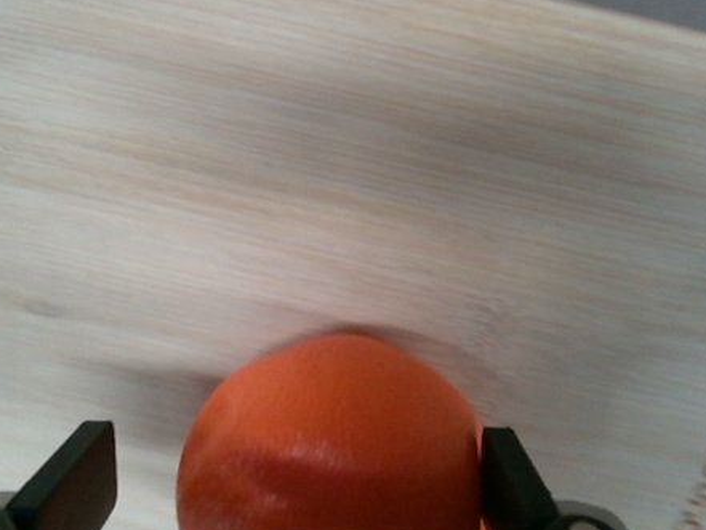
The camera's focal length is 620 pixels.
Quick one: fingertip distance to the orange? Round it.
0.04 meters.
